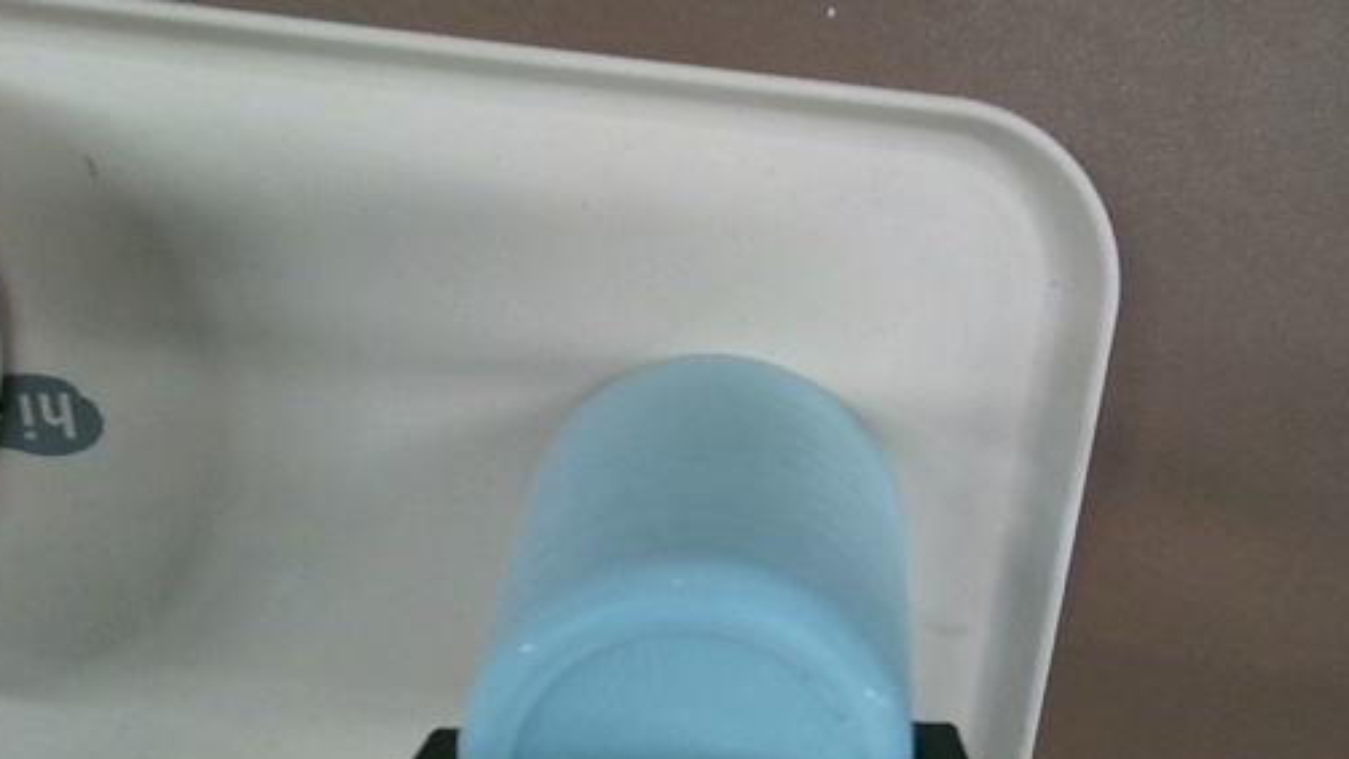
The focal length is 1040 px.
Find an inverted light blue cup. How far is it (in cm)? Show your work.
Pixel: (693, 728)
Edge pixels: (499, 603), (914, 723)
Size in pixels = √((914 - 499)² + (723 - 603)²) = 432 px
True size ≈ 5.6 cm
Distance = focal length · true size / size in pixels = 1040 · 5.6 / 432 = 13.5 cm
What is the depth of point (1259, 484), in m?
0.205
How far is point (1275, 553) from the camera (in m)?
0.208
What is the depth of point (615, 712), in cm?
12.6
